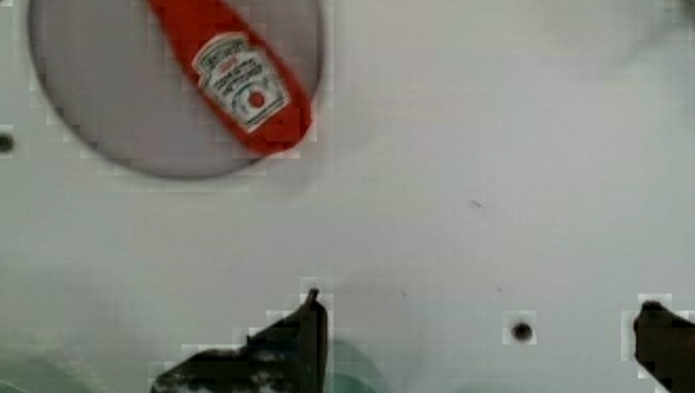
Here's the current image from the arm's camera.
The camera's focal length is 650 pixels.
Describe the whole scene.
A pale, mostly empty surface fills the view, with a red ketchup bottle lying on a round grey plate at the upper left. Two dark gripper fingers reach in from the bottom, and there are faint greenish, see-through shapes along the lower edge. A couple of small dark round spots, which look like holes, are also visible on the surface.
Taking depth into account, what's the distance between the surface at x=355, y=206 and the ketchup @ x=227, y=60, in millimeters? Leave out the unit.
160
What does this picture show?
A red Heinz ketchup bottle lies on a round, greyish plate on a white surface, with dark gripper fingers at the bottom of the view.
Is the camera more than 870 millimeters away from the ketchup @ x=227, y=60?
No
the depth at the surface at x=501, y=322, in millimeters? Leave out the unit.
532
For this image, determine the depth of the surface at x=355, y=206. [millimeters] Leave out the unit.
540
